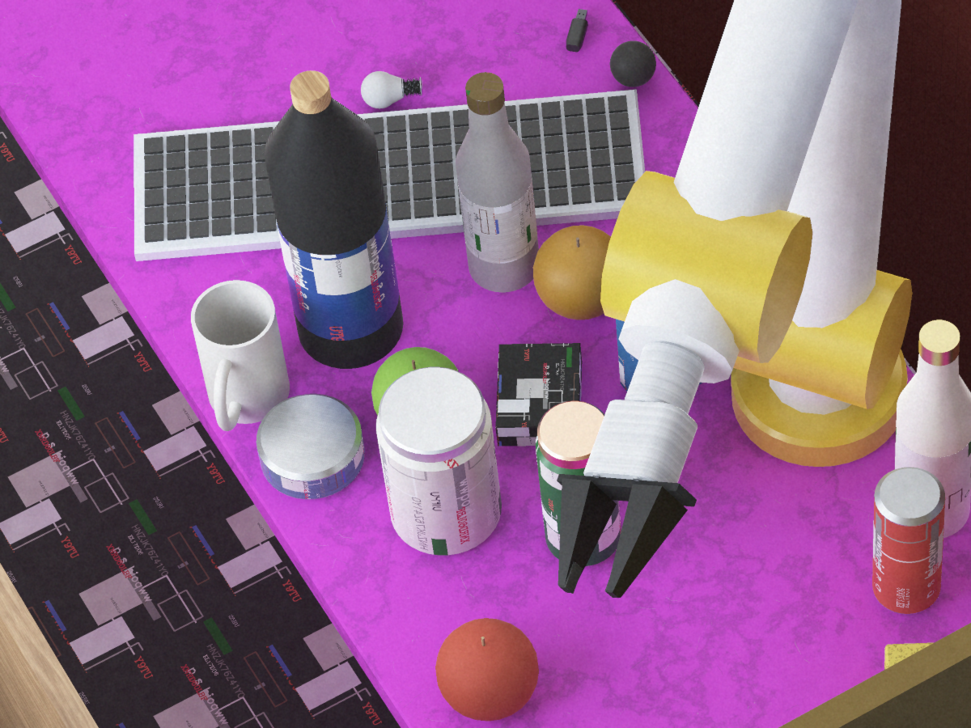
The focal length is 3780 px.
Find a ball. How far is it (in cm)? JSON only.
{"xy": [633, 64], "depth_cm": 322.7}
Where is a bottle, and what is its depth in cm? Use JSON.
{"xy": [495, 192], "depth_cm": 303.0}
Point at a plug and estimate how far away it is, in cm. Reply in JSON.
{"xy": [577, 31], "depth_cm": 328.4}
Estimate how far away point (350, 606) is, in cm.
297.1
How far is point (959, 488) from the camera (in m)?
2.921
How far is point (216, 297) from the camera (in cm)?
304.0
